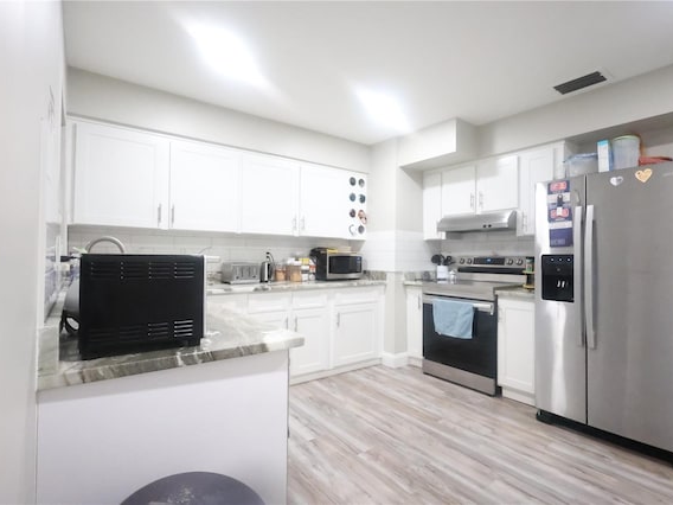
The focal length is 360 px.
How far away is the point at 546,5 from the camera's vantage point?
6.09ft

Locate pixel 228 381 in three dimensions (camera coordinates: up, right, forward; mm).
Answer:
(-418, -351, 1172)

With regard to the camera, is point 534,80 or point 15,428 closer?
point 15,428

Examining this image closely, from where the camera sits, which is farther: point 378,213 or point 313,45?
point 378,213

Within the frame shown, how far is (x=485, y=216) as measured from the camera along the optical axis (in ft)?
11.0

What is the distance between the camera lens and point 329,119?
3.44m

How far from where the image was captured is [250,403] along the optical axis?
3.98ft

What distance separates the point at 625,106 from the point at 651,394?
6.52 feet

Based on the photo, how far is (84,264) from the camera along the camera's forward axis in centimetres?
99

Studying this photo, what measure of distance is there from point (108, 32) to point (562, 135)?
10.9 feet

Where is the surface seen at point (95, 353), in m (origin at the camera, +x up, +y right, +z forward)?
(-0.29, -0.68, 1.03)

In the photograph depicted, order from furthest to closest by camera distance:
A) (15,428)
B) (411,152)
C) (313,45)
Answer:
1. (411,152)
2. (313,45)
3. (15,428)

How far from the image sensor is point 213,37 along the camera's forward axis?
7.24 feet

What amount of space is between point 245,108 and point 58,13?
1.58 m

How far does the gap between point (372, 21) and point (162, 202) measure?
6.77ft

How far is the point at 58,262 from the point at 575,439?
11.0ft

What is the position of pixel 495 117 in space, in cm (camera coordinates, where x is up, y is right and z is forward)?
(127, 150, 331)

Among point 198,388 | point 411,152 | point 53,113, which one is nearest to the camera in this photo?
point 198,388

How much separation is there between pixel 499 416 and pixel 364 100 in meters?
2.70

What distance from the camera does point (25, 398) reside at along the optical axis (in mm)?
723

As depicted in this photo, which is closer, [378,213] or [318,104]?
[318,104]

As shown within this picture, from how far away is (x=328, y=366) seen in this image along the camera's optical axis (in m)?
3.45

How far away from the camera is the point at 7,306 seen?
53 cm
